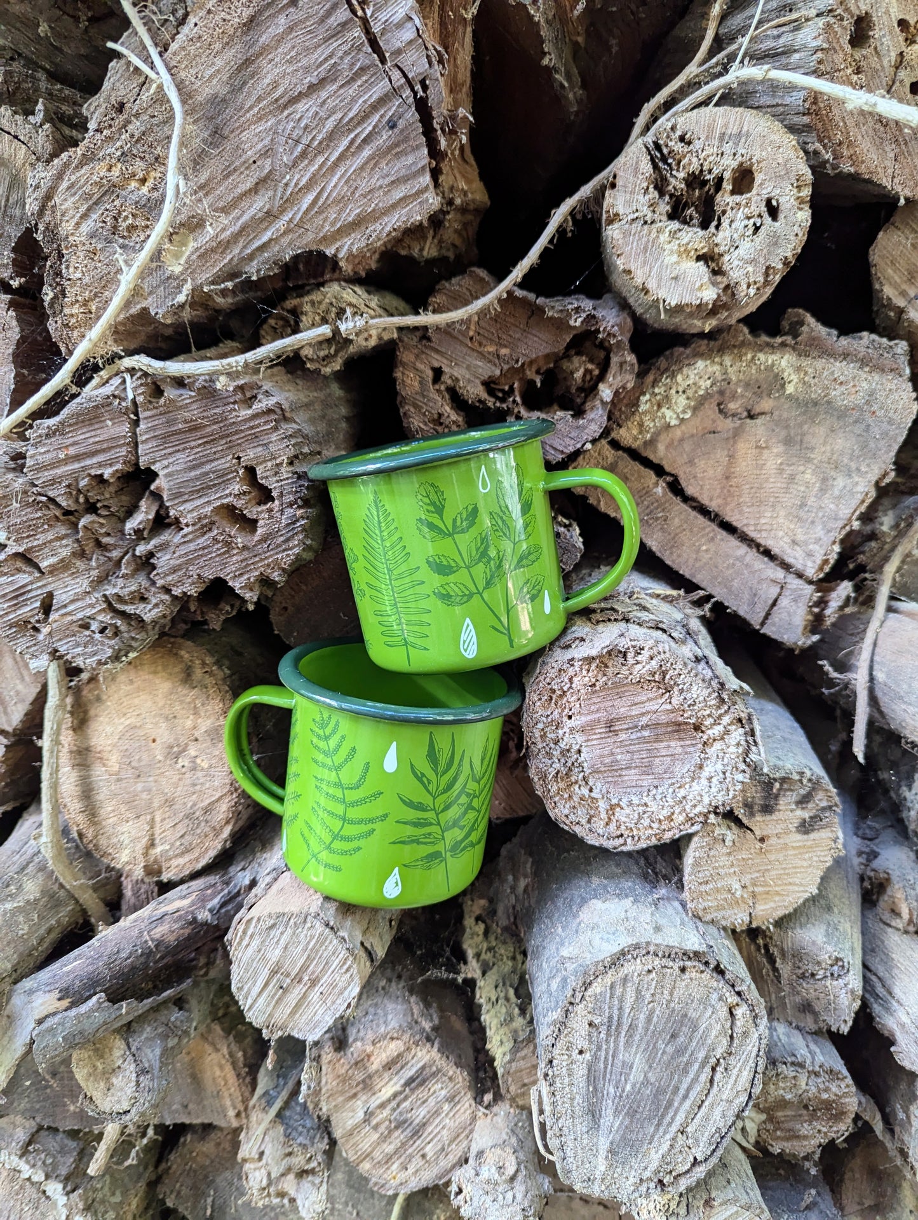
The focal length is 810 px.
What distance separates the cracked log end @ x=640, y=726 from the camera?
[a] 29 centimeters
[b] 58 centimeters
[a]
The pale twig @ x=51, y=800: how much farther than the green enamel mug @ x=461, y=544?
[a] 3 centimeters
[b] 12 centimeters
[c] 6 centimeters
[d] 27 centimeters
[c]
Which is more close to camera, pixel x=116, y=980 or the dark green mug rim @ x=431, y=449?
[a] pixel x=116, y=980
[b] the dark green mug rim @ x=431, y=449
[b]
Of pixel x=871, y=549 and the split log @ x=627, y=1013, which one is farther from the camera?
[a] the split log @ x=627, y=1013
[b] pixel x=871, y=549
[b]
